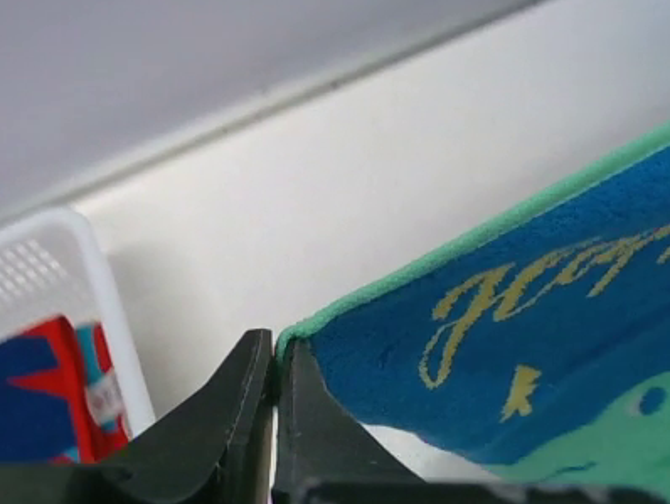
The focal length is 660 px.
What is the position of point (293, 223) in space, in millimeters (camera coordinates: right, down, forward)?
(-36, -24, 567)

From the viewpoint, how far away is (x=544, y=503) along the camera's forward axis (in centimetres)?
3.2

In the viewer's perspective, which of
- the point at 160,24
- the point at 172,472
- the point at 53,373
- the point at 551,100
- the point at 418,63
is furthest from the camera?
the point at 418,63

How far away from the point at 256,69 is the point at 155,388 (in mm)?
304

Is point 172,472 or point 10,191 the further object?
point 10,191

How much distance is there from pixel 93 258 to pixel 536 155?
35.8cm

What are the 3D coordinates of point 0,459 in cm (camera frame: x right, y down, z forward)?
(-23.3, 14.4, 44.2)

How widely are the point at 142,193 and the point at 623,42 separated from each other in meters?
0.443

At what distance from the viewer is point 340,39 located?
0.625m

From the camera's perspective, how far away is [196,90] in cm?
61.3

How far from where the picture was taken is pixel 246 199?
585 mm

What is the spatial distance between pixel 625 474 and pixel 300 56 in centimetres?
44.0

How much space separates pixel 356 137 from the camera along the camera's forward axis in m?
0.591

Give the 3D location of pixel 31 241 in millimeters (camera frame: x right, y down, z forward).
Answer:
(-235, -8, 499)

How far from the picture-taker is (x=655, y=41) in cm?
57.5

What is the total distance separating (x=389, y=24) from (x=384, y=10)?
0.060 ft

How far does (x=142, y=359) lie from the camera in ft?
1.775

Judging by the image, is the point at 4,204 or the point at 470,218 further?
the point at 4,204

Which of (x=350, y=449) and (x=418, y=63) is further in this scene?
(x=418, y=63)

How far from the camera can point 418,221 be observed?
54.7 cm

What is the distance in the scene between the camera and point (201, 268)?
566 millimetres

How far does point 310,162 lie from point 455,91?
141mm

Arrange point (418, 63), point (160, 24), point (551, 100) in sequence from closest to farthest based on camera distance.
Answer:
1. point (160, 24)
2. point (551, 100)
3. point (418, 63)
